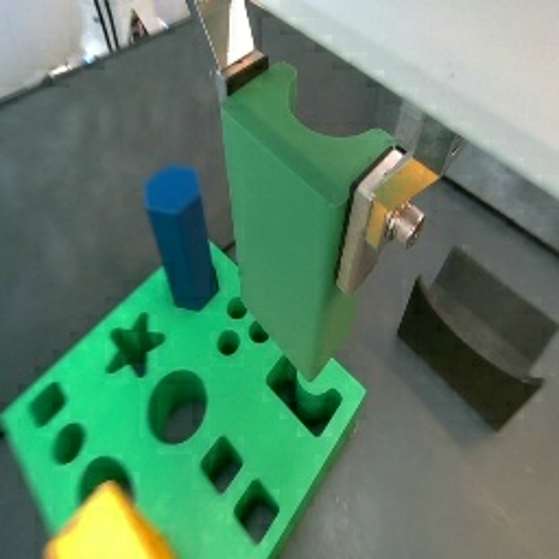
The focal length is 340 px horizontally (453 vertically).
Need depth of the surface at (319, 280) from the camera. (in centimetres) Approximately 13.0 centimetres
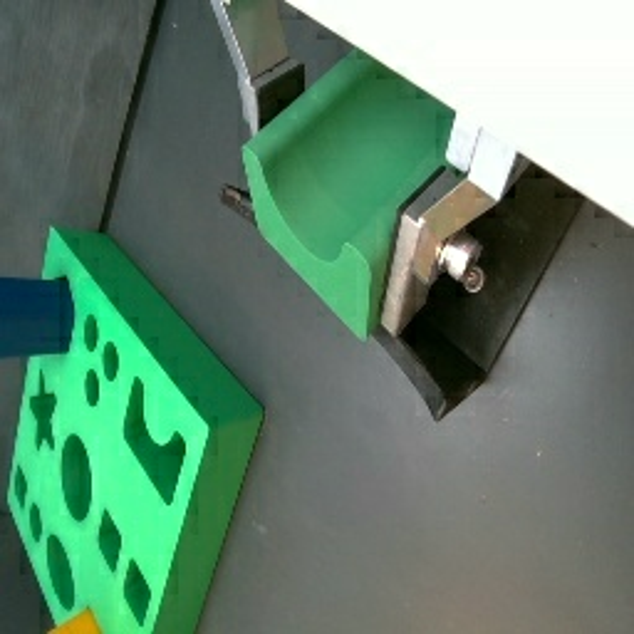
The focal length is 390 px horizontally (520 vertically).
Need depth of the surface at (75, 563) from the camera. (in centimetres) Approximately 31.3 centimetres
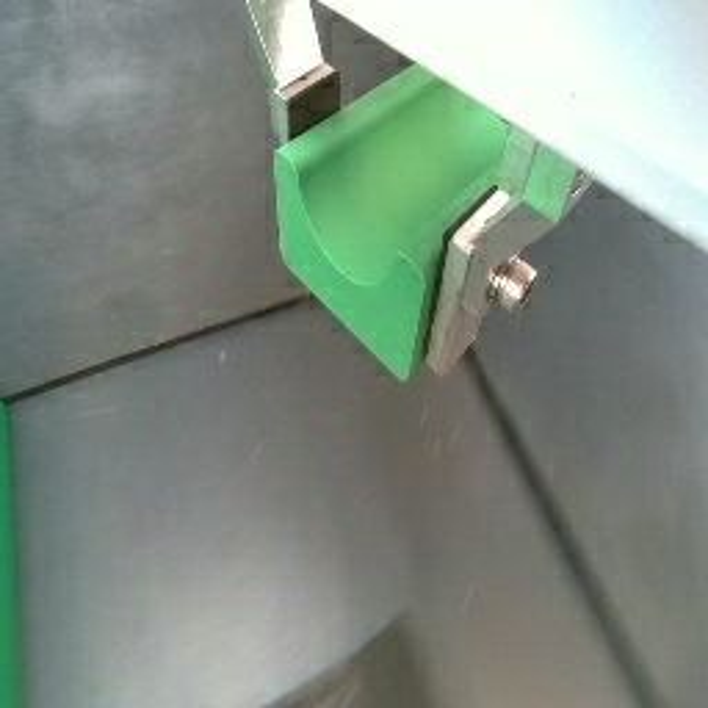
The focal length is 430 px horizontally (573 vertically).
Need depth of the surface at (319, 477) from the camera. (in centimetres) Approximately 29.8 centimetres
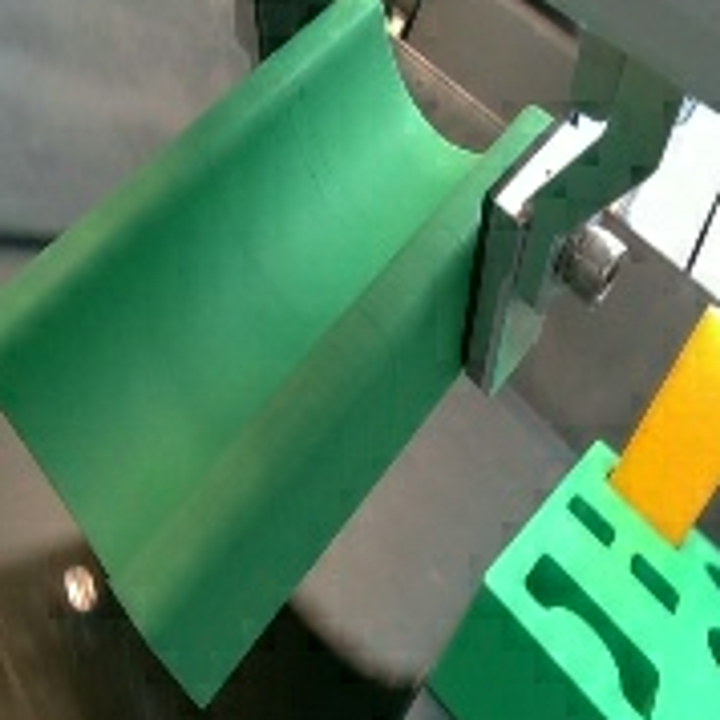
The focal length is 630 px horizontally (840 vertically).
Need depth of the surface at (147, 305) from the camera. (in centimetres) Approximately 11.5 centimetres
